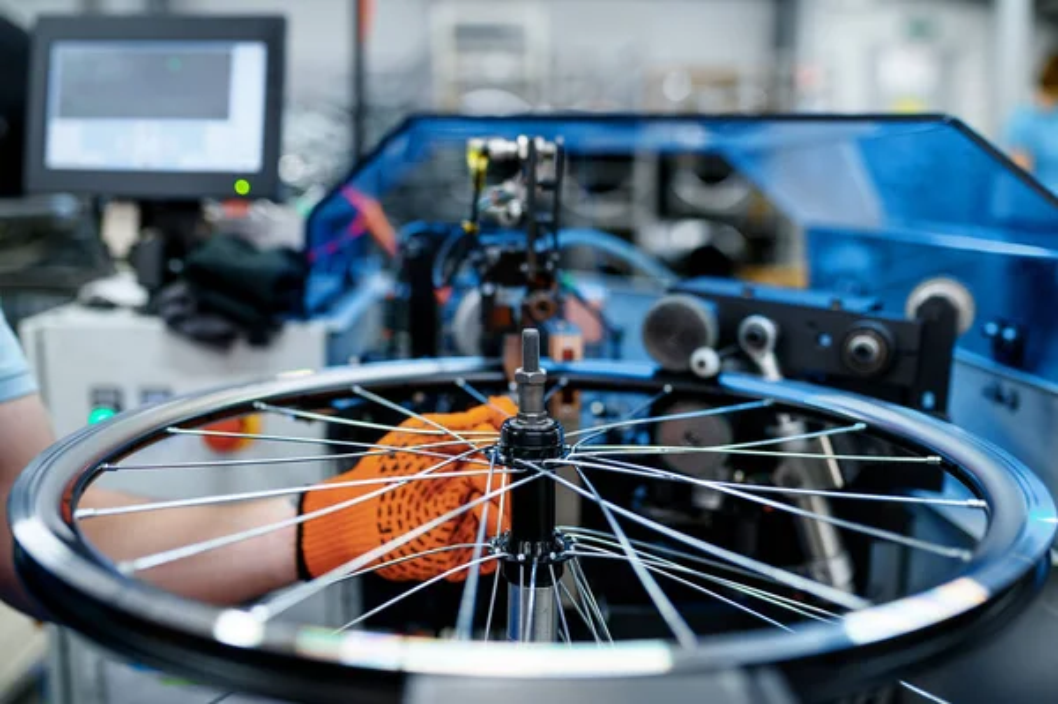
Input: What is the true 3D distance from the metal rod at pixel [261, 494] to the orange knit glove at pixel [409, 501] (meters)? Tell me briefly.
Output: Estimated: 0.16 m.
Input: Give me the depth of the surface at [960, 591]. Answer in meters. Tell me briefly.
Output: About 0.74 m from the camera.
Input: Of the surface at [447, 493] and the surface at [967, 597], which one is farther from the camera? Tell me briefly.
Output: The surface at [447, 493] is the farther one.
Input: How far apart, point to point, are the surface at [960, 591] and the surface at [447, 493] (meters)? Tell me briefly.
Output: Approximately 0.44 m.
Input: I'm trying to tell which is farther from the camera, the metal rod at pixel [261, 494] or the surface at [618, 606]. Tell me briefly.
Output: The surface at [618, 606] is the farther one.
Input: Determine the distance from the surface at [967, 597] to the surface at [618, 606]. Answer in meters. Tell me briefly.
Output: Close to 0.56 m.
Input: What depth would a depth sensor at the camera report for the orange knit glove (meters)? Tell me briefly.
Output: It's about 1.11 m away.
